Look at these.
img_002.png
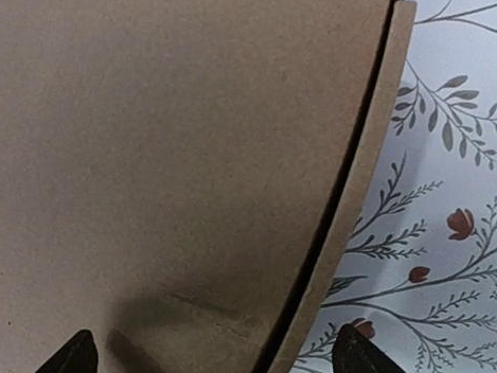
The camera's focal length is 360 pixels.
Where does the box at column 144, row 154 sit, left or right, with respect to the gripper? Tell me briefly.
I'd say left.
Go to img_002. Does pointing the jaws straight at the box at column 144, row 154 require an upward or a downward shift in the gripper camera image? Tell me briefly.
Move up in the image.
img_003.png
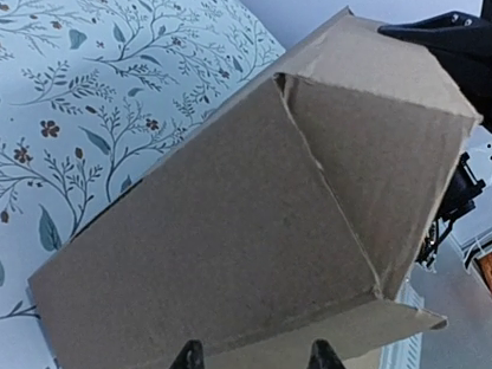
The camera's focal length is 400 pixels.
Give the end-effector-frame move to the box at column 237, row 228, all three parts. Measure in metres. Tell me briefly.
You'd move 0.006 m to the left, 0.014 m up and 0.039 m forward.
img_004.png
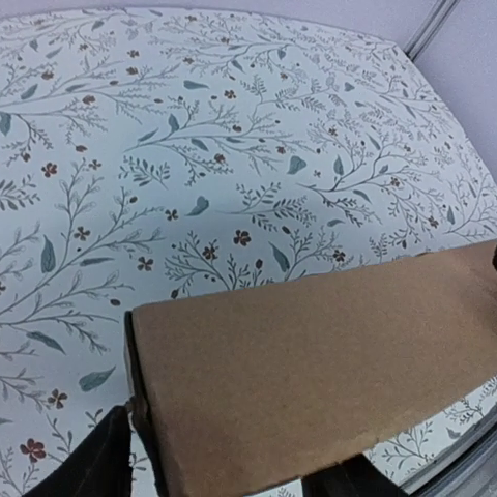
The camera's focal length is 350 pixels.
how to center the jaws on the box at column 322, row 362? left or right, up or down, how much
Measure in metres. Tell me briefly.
You'd go 0.030 m to the right and 0.017 m up.
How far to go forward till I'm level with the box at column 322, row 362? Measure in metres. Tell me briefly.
About 0.009 m, forward only.
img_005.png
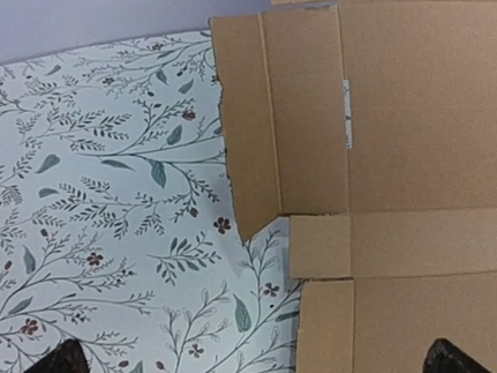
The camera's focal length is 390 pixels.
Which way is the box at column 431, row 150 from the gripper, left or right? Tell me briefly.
The answer is right.
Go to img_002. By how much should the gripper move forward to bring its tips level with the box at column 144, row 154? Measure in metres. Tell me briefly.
That'd be 0.029 m.
